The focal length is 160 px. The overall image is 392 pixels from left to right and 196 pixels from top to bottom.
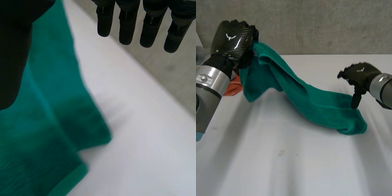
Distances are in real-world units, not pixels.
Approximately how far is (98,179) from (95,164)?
0.073 ft

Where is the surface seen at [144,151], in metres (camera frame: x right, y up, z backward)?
(0.093, -0.107, -0.319)

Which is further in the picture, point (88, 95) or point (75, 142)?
point (88, 95)

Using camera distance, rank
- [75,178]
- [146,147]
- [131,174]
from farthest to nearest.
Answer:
[146,147]
[131,174]
[75,178]

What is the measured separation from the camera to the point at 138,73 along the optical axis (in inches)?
22.67

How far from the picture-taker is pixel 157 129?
39.5cm

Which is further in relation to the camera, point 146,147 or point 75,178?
point 146,147

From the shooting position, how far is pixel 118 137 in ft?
1.011

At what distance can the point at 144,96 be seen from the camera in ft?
1.547

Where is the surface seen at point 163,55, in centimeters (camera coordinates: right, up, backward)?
(23.7, 15.4, -58.1)

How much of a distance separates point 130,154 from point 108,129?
0.199 ft

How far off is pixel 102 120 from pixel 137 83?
0.247m

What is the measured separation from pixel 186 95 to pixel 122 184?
0.450 m

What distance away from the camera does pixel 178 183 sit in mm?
308

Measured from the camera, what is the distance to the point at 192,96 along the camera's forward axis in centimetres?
56.0

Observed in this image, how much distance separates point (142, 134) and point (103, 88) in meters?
0.137

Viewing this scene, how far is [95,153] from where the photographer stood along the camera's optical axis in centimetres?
25.8

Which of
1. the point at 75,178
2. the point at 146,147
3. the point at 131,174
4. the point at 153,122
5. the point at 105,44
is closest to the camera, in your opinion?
the point at 75,178

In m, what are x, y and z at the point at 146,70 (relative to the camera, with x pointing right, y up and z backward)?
(0.190, 0.108, -0.630)

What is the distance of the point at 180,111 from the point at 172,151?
0.777ft

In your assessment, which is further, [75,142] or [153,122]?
[153,122]

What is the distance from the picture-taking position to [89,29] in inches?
23.76

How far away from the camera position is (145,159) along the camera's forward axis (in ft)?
1.005
